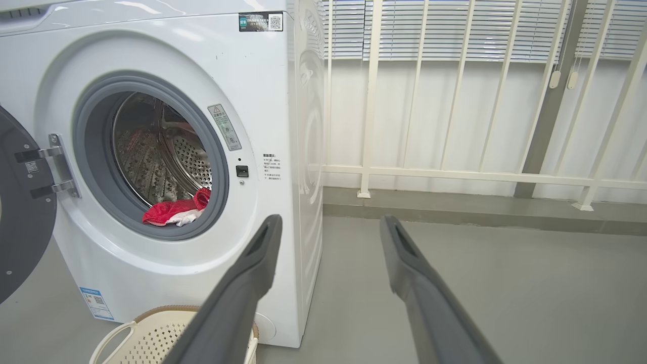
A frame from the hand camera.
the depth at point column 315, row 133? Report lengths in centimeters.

61.4

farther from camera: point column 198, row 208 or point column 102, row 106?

point column 198, row 208

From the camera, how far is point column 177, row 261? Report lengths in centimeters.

54.5

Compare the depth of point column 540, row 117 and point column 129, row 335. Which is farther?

point column 540, row 117

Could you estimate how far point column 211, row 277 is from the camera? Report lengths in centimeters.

52.4

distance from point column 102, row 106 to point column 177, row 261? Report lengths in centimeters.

34.7

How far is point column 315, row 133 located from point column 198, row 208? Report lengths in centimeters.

32.8

